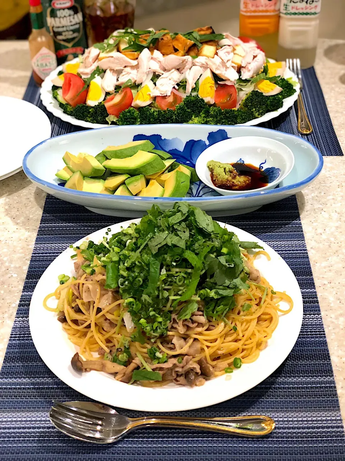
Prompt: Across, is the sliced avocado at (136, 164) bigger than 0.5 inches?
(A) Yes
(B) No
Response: (A)

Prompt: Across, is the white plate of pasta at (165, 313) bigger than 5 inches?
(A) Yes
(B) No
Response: (A)

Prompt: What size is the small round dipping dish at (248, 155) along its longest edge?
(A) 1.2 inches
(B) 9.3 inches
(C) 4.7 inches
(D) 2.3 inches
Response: (C)

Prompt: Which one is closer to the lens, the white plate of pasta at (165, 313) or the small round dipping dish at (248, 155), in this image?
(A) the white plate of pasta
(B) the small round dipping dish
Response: (A)

